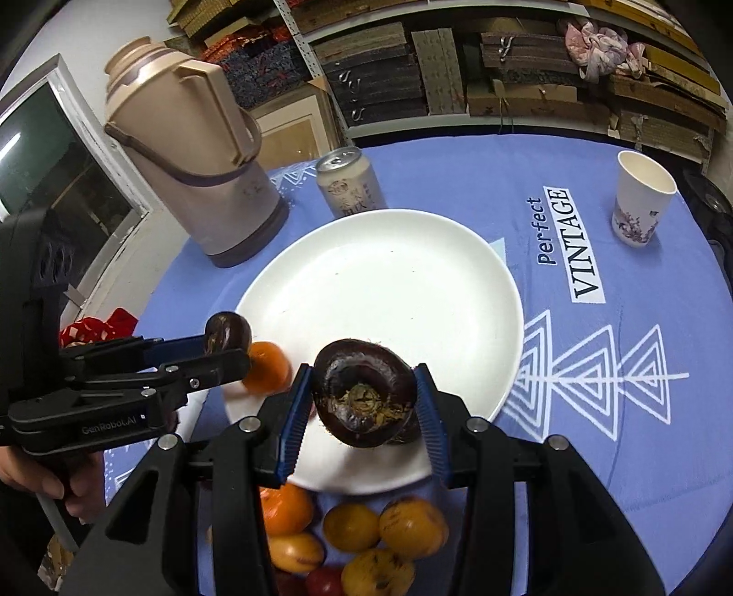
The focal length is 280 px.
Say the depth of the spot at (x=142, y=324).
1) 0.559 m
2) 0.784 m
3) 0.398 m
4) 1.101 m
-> 3)
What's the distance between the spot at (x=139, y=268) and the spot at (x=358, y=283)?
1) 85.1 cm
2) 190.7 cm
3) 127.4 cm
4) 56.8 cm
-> 3)
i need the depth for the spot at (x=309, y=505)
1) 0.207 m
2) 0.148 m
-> 2)
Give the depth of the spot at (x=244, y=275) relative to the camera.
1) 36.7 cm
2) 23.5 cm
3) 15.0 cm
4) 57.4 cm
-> 1)
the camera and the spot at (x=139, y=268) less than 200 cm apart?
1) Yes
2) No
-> 1)
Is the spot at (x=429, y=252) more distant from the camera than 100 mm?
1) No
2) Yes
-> 2)
